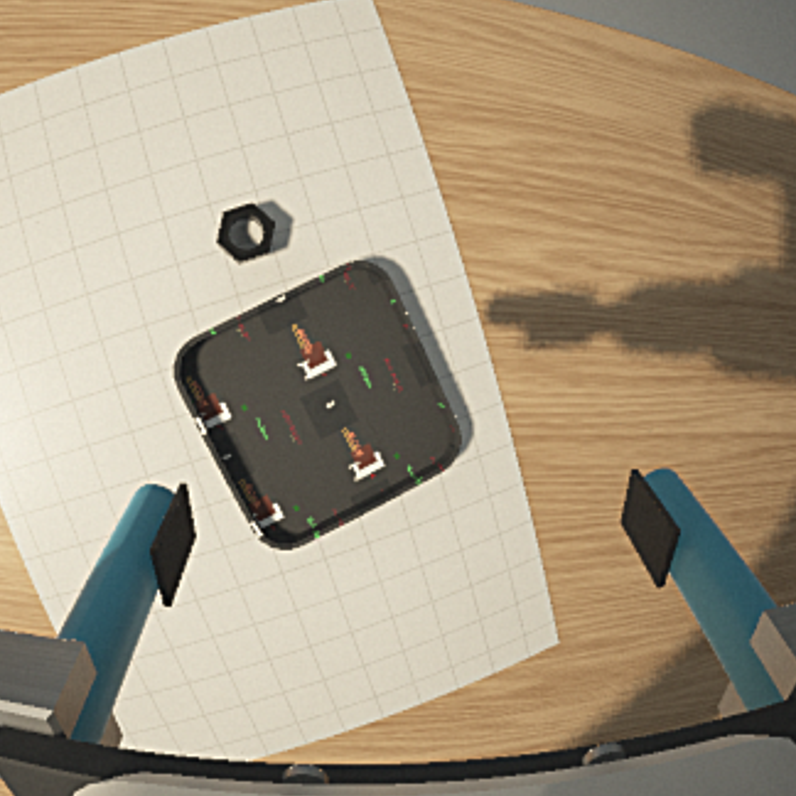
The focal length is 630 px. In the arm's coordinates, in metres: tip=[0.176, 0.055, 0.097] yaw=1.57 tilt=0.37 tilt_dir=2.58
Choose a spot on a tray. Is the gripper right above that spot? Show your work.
Tray: pixel (318, 404)
Going straight down, the gripper lands at: (308, 403)
Error right in the picture ≈ 0.005 m
Error up in the picture ≈ -0.001 m
Picture right, in the arm's axes = (cos(yaw), sin(yaw)) = (cos(1.57), sin(1.57)) = (0.001, 1.000)
Picture up, in the arm's axes = (-sin(yaw), cos(yaw)) = (-1.000, 0.001)
Move = error right * picture right + error up * picture up = 0.005 * (0.001, 1.000) + (-0.001) * (-1.000, 0.001) = (0.001, 0.005) m
Target = tip + move = (0.176, 0.055) + (0.001, 0.005) = (0.177, 0.060) m
Distance to move = sqrt(0.001^2 + 0.005^2) = 0.005 m
Lined up (within 0.02 m)? 0.005 < 0.02, so yes
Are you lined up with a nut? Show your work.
Nut: pixel (249, 214)
Going straight down, the gripper lands at: (308, 403)
Error right in the picture ≈ -0.027 m
Error up in the picture ≈ 0.091 m
Picture right, in the arm's axes = (cos(yaw), sin(yaw)) = (cos(1.57), sin(1.57)) = (0.001, 1.000)
Picture up, in the arm's axes = (-sin(yaw), cos(yaw)) = (-1.000, 0.001)
Move = error right * picture right + error up * picture up = -0.027 * (0.001, 1.000) + 0.091 * (-1.000, 0.001) = (-0.091, -0.027) m
Target = tip + move = (0.176, 0.055) + (-0.091, -0.027) = (0.085, 0.028) m
Distance to move = sqrt((-0.091)^2 + (-0.027)^2) = 0.095 m
Lined up (within 0.02 m)? 0.095 >= 0.02, so no
